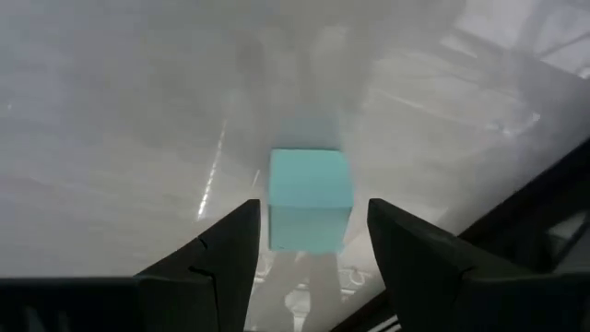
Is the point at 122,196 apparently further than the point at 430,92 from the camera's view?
Yes

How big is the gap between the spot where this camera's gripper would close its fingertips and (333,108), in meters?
0.040

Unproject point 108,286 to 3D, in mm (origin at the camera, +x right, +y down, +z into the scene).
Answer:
(-22, 15, 35)

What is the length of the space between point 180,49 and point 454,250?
3.91 inches

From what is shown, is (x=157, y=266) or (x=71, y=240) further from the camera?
(x=71, y=240)

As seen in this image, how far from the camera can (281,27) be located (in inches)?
3.69

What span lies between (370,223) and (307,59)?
0.209ft

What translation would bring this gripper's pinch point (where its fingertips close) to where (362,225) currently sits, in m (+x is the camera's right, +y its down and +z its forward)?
(0.028, 0.015, 0.057)

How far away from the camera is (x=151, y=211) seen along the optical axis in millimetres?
160

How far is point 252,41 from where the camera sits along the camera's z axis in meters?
0.097

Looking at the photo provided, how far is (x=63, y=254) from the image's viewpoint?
0.637ft

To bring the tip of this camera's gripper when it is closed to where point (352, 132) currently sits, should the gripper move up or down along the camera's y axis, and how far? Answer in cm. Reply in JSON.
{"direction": "up", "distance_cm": 3.1}

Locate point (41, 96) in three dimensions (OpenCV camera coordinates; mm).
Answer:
(-95, -25, 112)

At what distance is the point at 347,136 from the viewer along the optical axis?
12.3cm

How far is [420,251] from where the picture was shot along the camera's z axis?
0.075 meters

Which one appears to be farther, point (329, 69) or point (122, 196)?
point (122, 196)

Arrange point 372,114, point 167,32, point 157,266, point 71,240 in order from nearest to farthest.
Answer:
point 157,266 → point 167,32 → point 372,114 → point 71,240

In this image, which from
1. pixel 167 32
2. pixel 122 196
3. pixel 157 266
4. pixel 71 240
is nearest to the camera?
pixel 157 266

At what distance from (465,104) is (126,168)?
14.6 cm

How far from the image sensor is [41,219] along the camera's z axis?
16.7 cm

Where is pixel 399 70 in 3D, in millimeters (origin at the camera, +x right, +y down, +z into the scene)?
(36, -32, 103)

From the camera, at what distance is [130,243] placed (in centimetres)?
18.4

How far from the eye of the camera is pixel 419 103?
4.41 inches

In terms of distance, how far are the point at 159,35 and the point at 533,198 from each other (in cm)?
17.1

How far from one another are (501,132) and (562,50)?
3.4 centimetres

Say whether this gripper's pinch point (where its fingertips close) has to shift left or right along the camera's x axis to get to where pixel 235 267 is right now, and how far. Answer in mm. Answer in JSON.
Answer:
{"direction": "left", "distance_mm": 25}

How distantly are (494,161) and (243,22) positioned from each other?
4.68 inches
